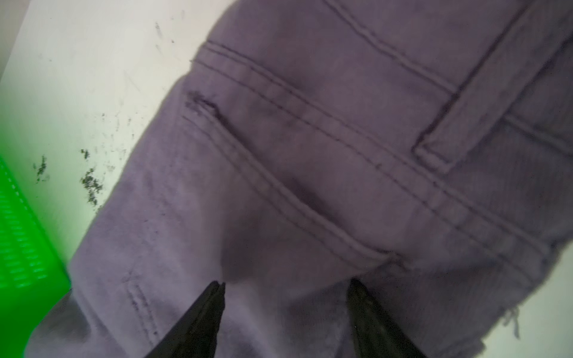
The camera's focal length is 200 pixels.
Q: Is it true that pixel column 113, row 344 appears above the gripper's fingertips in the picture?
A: no
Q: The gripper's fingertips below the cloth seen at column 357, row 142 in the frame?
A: yes
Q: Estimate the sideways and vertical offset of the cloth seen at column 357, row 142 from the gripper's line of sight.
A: right: 3.2 centimetres, then up: 6.1 centimetres
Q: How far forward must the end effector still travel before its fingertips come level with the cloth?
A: ~2.5 centimetres
